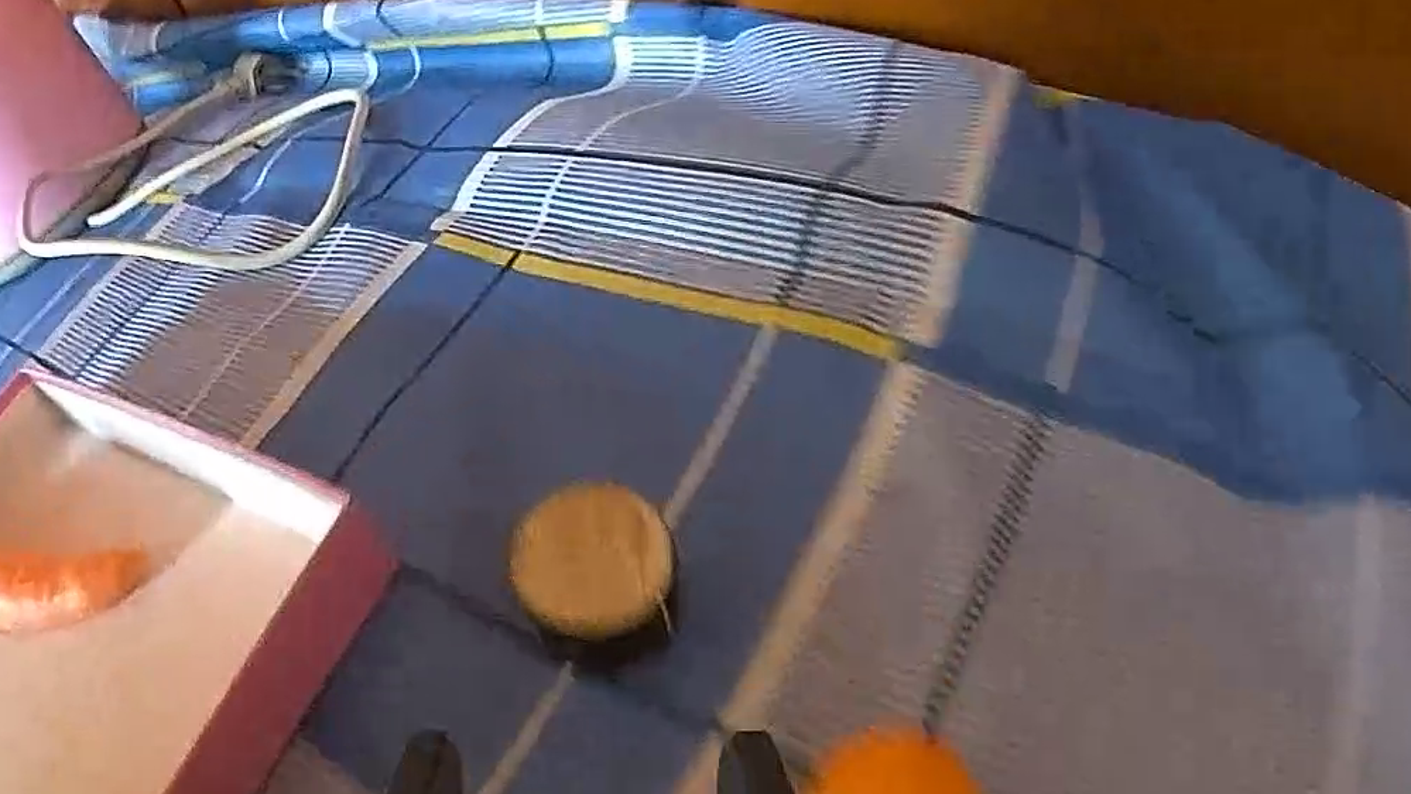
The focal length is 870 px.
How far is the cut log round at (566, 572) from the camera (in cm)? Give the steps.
Physical span ≈ 3.5 cm
Endpoints: (507, 572), (677, 572)
Span in pixels = 677 - 507 = 170 px
Distance = focal length * physical span / span in pixels = 870 * 3.5 / 170 = 17.9 cm
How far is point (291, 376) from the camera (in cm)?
26.8
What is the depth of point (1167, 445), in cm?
17.7
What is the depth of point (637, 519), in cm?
18.1
